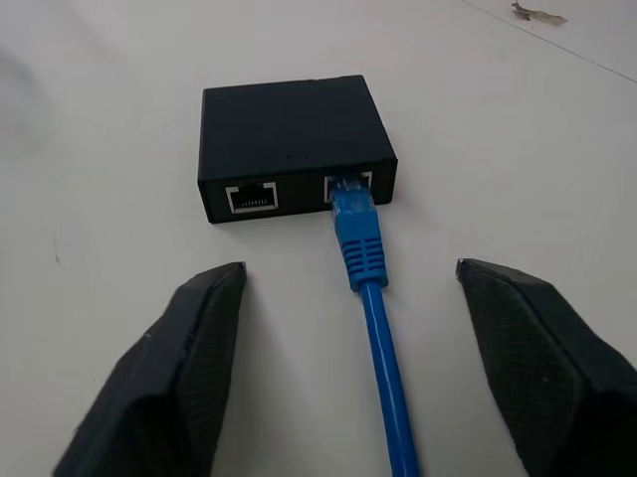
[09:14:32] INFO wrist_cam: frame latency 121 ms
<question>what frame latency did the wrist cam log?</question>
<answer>the wrist cam logged a frame latency of 121 ms.</answer>
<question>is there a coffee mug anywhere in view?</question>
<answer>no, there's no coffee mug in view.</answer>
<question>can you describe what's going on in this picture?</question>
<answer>a flat black box sits on a pale surface with a bright blue network cable plugged into its front. dark gripper fingers reach in from the lower left and right, on either side of the cable. there's also a small brownish scrap near the top right corner.</answer>
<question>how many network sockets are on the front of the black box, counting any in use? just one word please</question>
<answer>two</answer>
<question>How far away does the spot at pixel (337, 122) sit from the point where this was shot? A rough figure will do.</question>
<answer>12 cm</answer>
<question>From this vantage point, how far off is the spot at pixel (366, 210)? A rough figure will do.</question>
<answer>11 cm</answer>
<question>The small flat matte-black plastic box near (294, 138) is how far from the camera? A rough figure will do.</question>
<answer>12 cm</answer>
